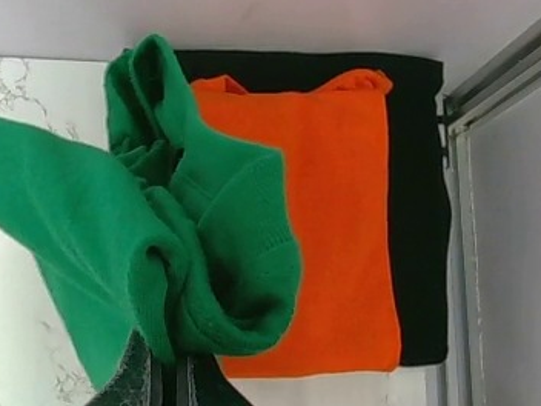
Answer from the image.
[request] How much distance separates the camera from the spot at pixel <452, 320>?
a. 3.781 m
b. 0.549 m
c. 1.045 m
d. 1.988 m
[reply] b.
[request] What's the camera depth reading for the spot at pixel <159, 0>?
a. 0.893 m
b. 1.895 m
c. 0.421 m
d. 0.198 m
[reply] c.
[request] i need the depth for the spot at pixel <300, 188>
a. 0.441 m
b. 0.305 m
[reply] a.
